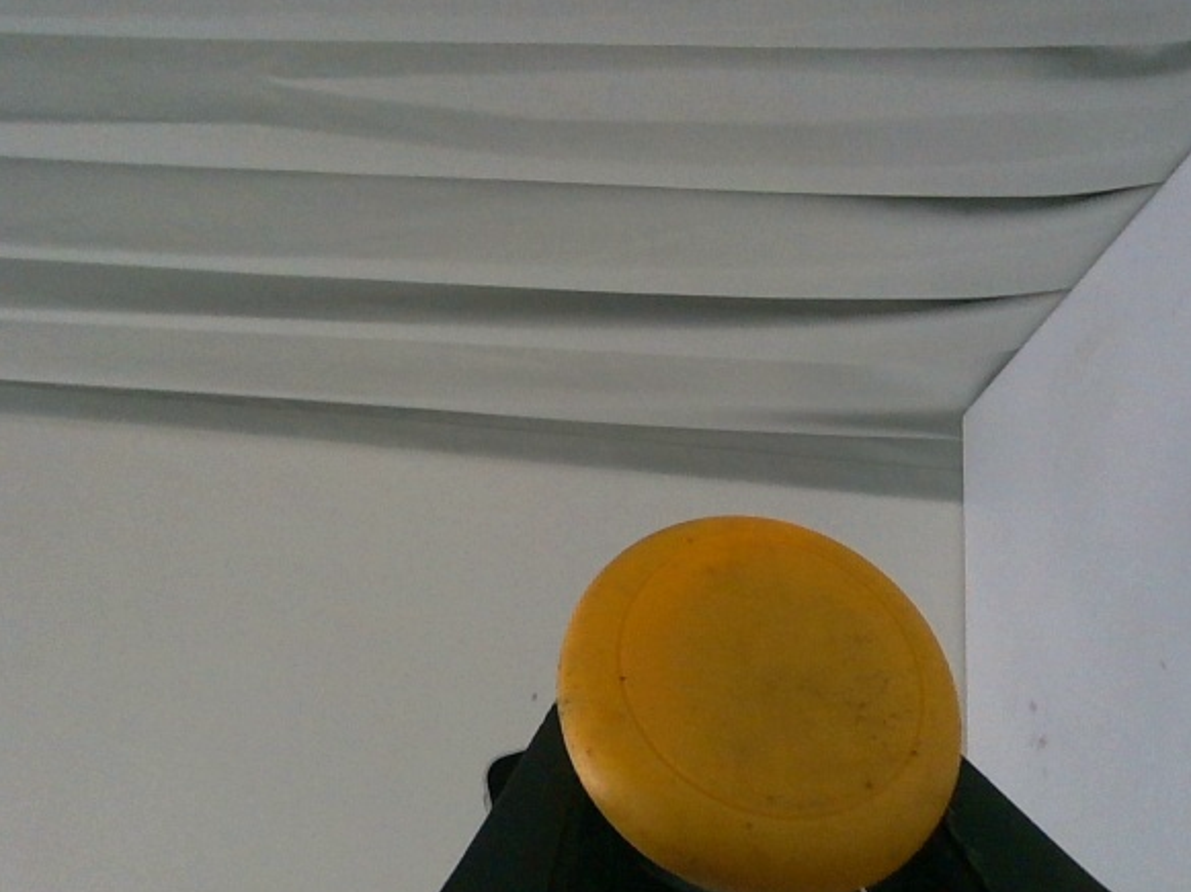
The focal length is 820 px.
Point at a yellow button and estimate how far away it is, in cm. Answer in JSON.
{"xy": [759, 704], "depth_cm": 6.8}
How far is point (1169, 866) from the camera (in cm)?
45.6
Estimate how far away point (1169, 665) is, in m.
0.47
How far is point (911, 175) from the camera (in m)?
0.48
